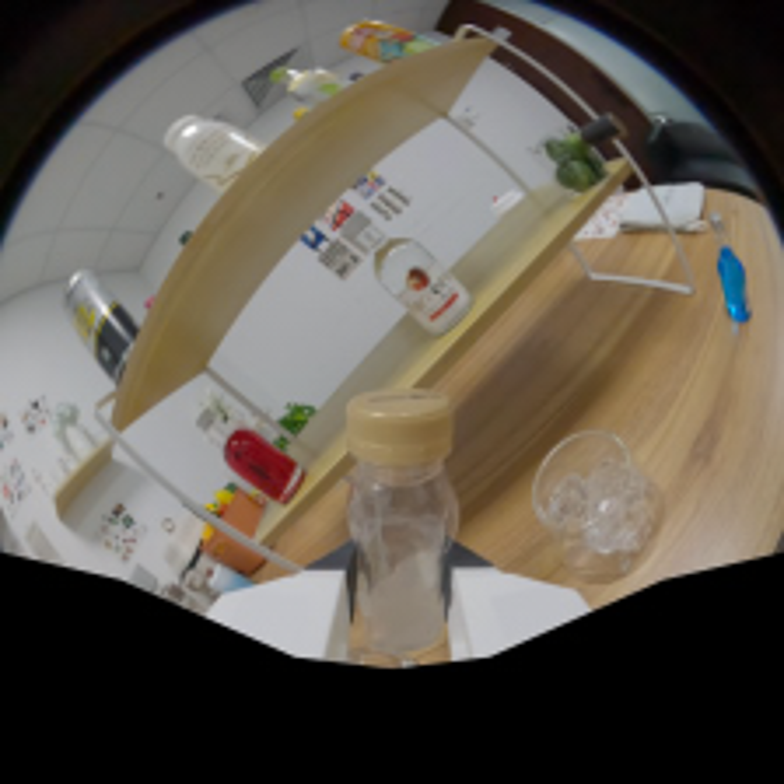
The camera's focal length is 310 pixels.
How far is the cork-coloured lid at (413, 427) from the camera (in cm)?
8.9
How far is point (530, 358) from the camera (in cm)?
38.2
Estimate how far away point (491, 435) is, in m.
0.347
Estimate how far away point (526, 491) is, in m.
0.251
